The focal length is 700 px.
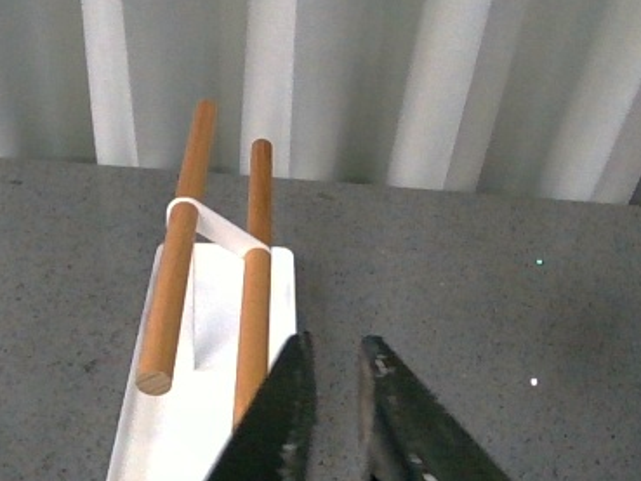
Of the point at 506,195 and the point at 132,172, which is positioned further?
the point at 506,195

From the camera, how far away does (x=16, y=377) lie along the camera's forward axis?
430mm

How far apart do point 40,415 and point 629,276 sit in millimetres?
470

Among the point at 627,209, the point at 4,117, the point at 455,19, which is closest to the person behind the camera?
the point at 455,19

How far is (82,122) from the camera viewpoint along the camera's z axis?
65.5cm

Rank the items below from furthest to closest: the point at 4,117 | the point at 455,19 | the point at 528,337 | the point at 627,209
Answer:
1. the point at 627,209
2. the point at 4,117
3. the point at 455,19
4. the point at 528,337

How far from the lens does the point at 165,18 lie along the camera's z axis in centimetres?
57.1

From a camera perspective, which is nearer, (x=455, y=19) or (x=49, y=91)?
(x=455, y=19)

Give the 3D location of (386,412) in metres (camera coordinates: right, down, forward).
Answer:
(0.008, 0.020, 0.082)

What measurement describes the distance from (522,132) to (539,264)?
0.505 ft

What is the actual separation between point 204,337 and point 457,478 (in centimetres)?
41.7

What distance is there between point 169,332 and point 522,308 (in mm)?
342

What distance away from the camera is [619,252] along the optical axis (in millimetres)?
625

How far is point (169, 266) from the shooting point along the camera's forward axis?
12.30 inches

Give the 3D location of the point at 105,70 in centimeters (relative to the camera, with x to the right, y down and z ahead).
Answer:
(-18.7, -14.8, 58.5)

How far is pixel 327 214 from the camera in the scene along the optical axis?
62.3 cm

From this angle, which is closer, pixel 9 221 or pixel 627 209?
pixel 9 221

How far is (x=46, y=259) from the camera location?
0.53m

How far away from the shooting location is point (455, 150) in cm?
65.1

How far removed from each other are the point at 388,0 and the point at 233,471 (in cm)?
56.6

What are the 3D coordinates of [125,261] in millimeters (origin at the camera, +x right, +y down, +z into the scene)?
(-153, 16, 537)

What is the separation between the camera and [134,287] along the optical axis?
0.51 m

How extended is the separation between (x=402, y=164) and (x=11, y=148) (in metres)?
0.38
